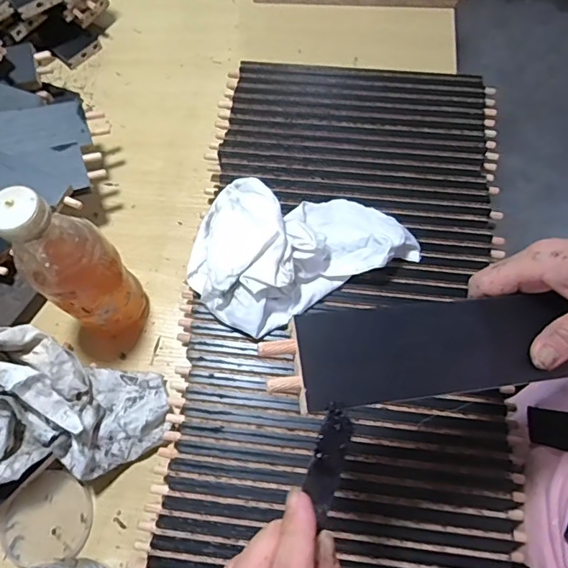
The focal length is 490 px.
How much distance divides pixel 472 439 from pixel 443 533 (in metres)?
0.08

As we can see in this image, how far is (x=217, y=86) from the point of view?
0.65 m

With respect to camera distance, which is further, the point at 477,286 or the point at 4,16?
the point at 4,16

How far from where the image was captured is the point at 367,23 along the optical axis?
691 mm

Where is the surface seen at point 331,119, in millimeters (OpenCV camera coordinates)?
(54, -187, 563)

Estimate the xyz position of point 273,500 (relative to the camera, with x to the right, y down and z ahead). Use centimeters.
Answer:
(-0.9, 18.1, 41.4)

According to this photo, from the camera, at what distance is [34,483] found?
0.46m

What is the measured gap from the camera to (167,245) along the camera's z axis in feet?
1.86

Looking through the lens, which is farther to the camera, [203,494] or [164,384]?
[164,384]

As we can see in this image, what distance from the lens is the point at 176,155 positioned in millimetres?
616

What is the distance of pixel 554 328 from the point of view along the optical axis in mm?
296

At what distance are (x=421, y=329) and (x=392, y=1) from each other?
59.8cm

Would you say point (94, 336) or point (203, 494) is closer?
point (203, 494)

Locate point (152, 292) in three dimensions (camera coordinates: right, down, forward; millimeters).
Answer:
(-146, 10, 545)

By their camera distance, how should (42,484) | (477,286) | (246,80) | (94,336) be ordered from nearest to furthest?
(477,286), (42,484), (94,336), (246,80)

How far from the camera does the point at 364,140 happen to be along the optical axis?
552 millimetres

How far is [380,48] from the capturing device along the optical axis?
675mm

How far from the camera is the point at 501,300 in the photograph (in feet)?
1.01

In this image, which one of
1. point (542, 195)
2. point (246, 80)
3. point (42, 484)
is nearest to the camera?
point (42, 484)

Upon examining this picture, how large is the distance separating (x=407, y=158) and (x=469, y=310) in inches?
11.32

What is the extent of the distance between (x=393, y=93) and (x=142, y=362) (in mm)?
413

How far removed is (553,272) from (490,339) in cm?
5.4

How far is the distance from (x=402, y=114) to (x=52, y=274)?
1.332ft
